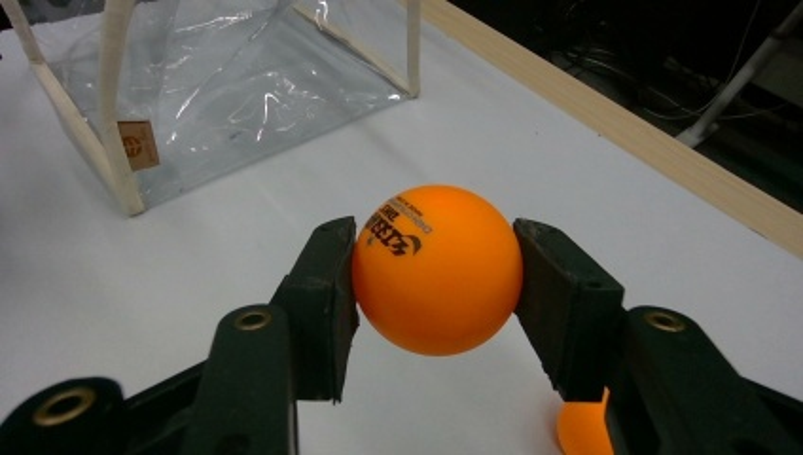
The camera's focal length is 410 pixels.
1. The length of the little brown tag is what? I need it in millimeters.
29
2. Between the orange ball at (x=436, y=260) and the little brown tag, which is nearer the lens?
orange ball
